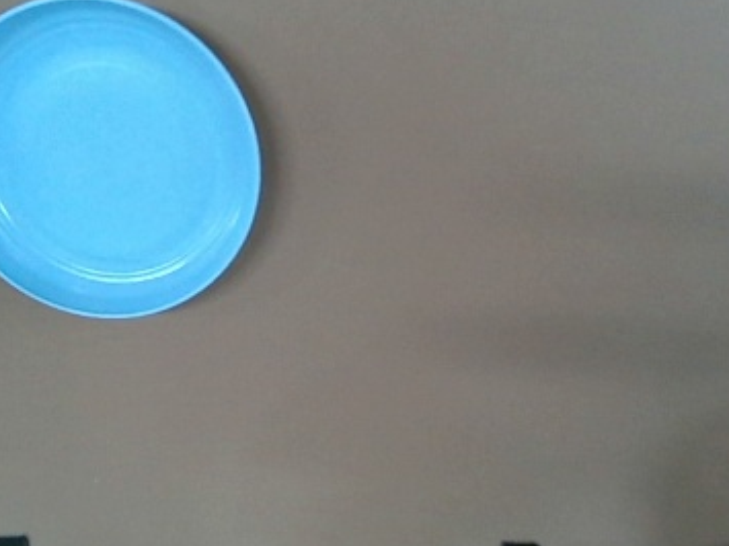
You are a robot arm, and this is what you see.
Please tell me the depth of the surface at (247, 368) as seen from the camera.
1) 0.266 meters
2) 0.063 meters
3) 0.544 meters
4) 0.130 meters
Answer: 3
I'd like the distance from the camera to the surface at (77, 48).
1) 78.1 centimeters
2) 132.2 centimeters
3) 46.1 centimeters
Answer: 3
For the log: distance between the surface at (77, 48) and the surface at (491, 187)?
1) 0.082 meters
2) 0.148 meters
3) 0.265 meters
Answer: 3
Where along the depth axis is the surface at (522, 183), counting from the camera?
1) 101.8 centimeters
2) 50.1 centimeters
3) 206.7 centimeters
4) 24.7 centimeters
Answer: 2
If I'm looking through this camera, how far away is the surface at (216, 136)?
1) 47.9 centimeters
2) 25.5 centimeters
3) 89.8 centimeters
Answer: 1
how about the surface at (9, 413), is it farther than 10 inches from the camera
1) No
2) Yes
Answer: 2
